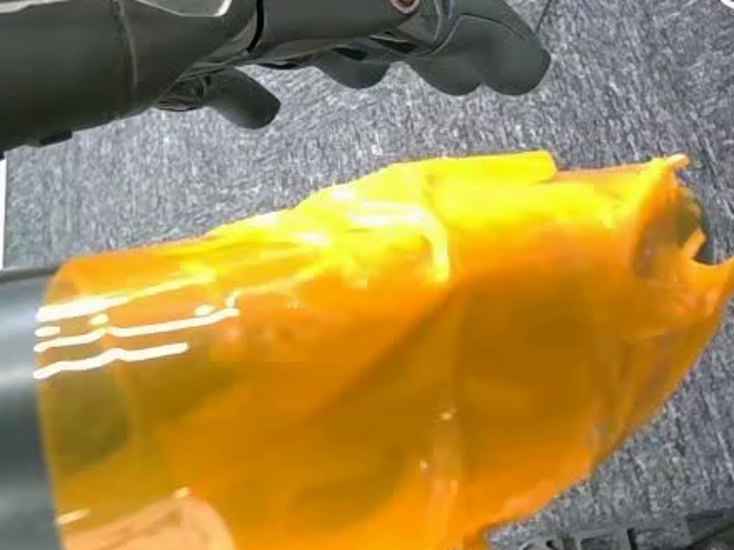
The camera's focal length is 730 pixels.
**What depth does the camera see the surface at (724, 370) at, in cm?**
51.0

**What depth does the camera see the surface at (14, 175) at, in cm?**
107.0

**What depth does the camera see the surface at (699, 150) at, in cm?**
55.1

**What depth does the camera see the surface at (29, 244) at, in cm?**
101.8

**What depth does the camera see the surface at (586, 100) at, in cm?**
60.9

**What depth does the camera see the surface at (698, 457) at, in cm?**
50.8

